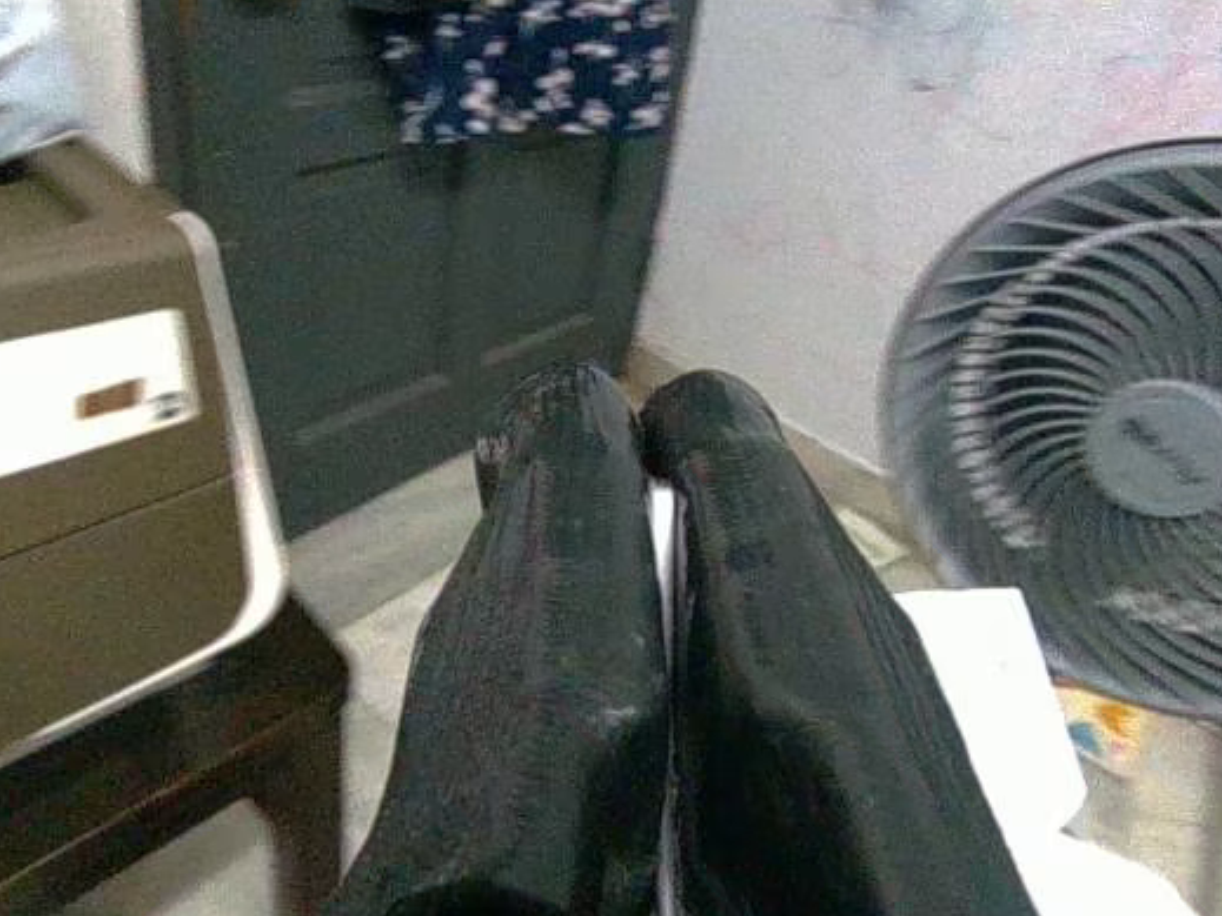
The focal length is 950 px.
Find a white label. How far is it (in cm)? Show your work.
Position in the image: (8, 408)
Opposite edges: (35, 334), (60, 457)
Size in pixels = √((60 − 35)² + (457 − 334)²) = 126 px
True size ≈ 5.1 cm
Depth = focal length × true size ÷ size in pixels = 950 × 5.1 ÷ 126 = 38.5 cm
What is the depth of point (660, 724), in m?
0.058
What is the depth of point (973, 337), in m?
0.478
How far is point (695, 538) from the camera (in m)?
0.072
